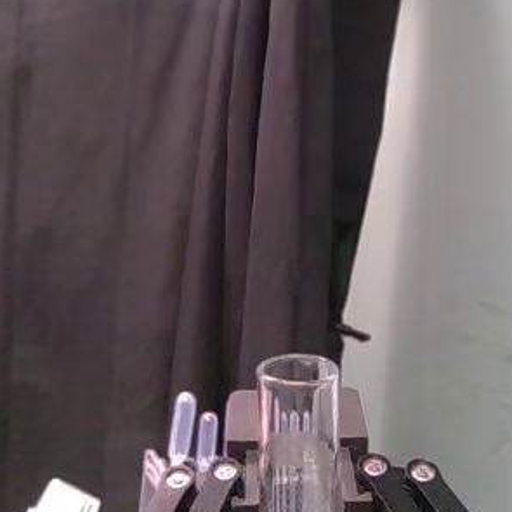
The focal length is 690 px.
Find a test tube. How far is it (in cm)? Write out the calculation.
Position in the image: (309, 438)
Edge pixels: (260, 452), (336, 451)
Apparent span = sqrt((336 - 260)**2 + (452 - 451)**2) = 76 px
Physical span ~ 1.6 cm
Distance = focal length * physical span / apparent span = 690 * 1.6 / 76 = 14.5 cm
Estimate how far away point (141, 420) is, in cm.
112.4
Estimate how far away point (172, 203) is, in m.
1.15
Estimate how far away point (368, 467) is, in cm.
14.9
